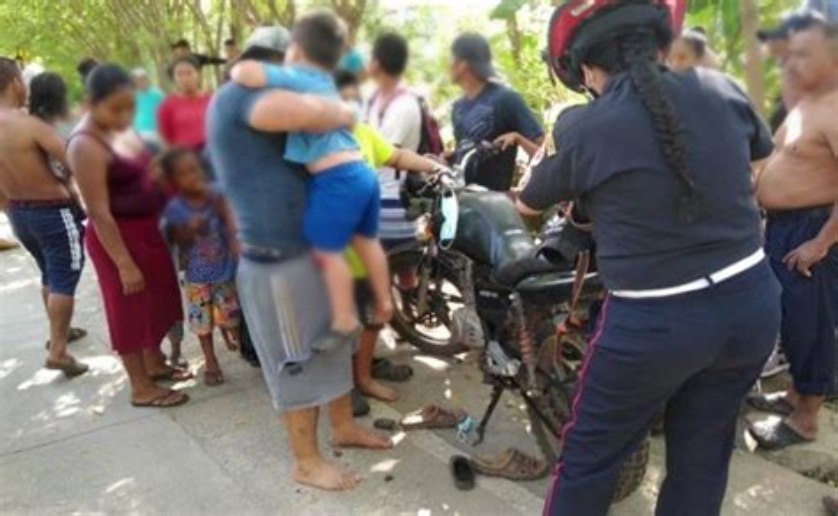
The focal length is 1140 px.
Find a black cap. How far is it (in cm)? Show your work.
Position in the image: (791, 25)
Endpoints: (759, 37), (822, 15)
Size in the image = √((822 - 759)² + (37 - 15)²) = 67 px
Physical size ≈ 21.9 cm
Distance from the camera = focal length · physical size / size in the image = 1140 · 21.9 / 67 = 372.6 cm
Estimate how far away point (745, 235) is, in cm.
335.8
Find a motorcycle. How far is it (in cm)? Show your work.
Position in the image: (499, 306)
Endpoints: (418, 189), (630, 493)
Size in the image = √((630 - 418)² + (493 - 189)²) = 371 px
Physical size ≈ 125.5 cm
Distance from the camera = focal length · physical size / size in the image = 1140 · 125.5 / 371 = 385.6 cm
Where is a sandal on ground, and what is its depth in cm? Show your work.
Position in the image: (511, 465)
Endpoints: (472, 463), (548, 469)
Size in the image = √((548 - 472)² + (469 - 463)²) = 76 px
Physical size ≈ 30.6 cm
Distance from the camera = focal length · physical size / size in the image = 1140 · 30.6 / 76 = 459.0 cm
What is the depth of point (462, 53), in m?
2.507
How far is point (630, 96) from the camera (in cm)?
318.0
